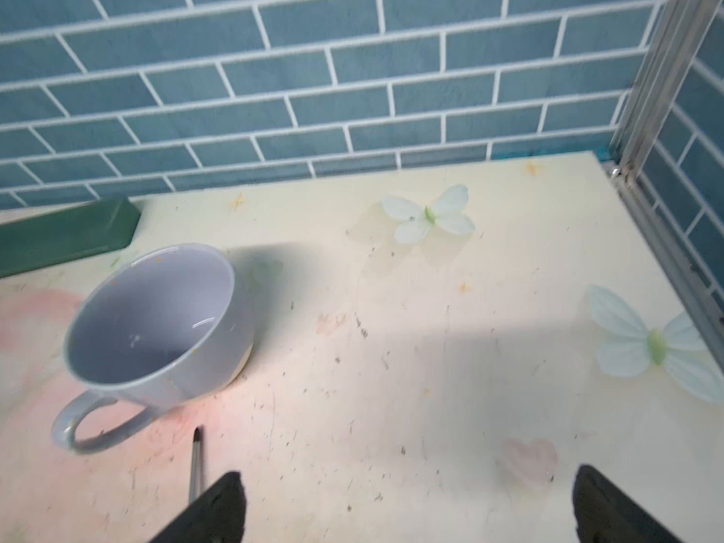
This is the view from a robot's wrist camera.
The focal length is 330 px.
<question>To center the gripper on the lavender mug at (161,330), go left or right?</question>
<answer>left</answer>
<question>what depth is the lavender mug at (161,330) at
Give it in centimetres. Number only.</question>
<answer>28.8</answer>
